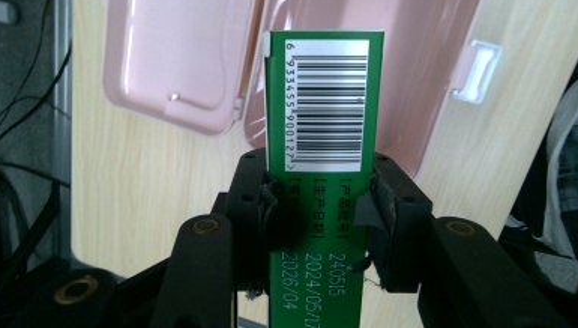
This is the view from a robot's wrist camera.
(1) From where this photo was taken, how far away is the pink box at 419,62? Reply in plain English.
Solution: The depth of the pink box at 419,62 is 36.0 centimeters.
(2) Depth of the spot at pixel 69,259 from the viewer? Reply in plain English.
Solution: The spot at pixel 69,259 lies at roughly 140.3 centimeters from the camera.
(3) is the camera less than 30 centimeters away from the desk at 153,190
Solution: No.
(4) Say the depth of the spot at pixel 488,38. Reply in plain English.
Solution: The depth of the spot at pixel 488,38 is 34.2 centimeters.
